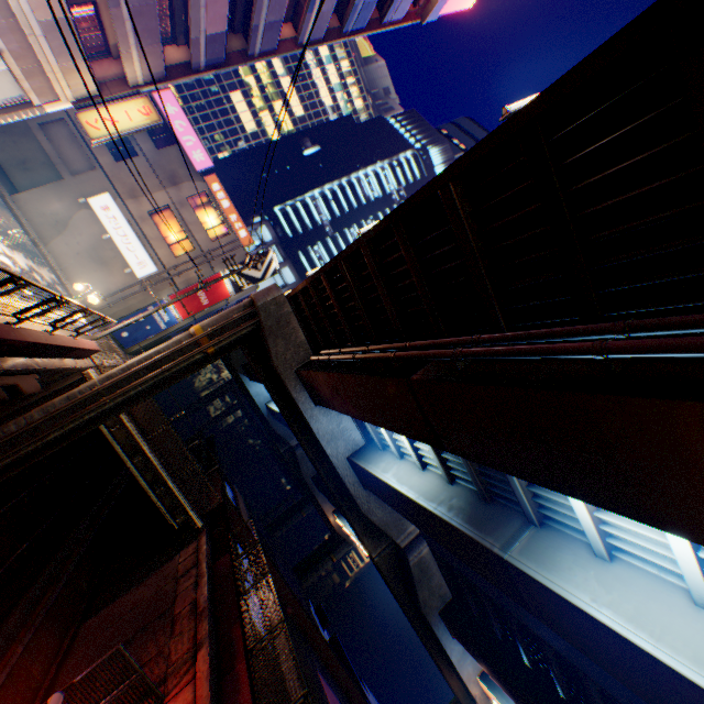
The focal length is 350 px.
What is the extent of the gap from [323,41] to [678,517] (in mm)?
26888

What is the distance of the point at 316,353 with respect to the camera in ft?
59.0

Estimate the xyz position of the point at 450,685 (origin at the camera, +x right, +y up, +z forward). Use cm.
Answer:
(646, -2192, 2311)

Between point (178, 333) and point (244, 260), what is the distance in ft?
40.7

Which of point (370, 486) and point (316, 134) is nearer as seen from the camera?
point (370, 486)

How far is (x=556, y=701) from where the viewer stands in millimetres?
14664

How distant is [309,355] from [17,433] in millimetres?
12013

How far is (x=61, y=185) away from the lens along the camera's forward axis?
78.6 ft

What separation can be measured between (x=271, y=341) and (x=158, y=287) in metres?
14.3

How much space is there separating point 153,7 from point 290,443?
38.9 meters

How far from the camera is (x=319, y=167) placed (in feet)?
200

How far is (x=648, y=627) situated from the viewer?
6379mm

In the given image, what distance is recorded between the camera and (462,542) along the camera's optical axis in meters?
11.0

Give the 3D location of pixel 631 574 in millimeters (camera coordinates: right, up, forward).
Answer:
(5772, -4593, 7258)

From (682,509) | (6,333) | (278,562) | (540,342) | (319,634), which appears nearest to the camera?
(682,509)

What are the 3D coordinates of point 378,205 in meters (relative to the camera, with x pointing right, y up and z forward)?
(5.01, 27.27, 65.38)

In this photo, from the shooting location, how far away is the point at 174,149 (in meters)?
26.8

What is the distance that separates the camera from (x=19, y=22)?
1217cm

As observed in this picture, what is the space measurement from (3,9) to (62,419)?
47.1 feet

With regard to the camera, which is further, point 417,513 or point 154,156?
point 154,156

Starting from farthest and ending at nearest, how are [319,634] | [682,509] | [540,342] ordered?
[319,634]
[540,342]
[682,509]

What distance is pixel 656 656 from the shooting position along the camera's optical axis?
600 cm

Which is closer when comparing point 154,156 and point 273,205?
point 154,156
